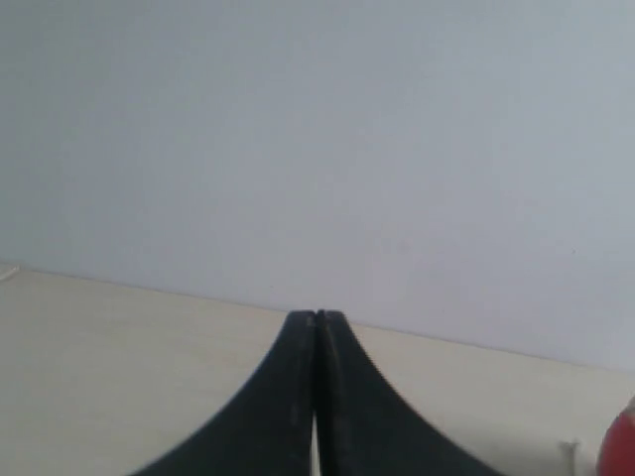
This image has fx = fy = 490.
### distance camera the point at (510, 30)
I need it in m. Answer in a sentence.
Looking through the camera, the point at (510, 30) is about 0.559 metres away.

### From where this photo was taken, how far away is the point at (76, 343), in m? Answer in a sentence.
The range from the camera to the point at (76, 343) is 0.534 metres.

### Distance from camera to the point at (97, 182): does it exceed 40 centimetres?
Yes.

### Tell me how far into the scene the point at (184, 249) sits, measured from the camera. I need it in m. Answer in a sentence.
Looking through the camera, the point at (184, 249) is about 0.664 metres away.

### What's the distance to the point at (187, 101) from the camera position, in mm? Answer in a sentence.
The point at (187, 101) sits 592 millimetres from the camera.

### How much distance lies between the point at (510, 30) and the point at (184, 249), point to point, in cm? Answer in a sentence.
In the real scene, the point at (510, 30) and the point at (184, 249) are separated by 48.6 centimetres, point to point.

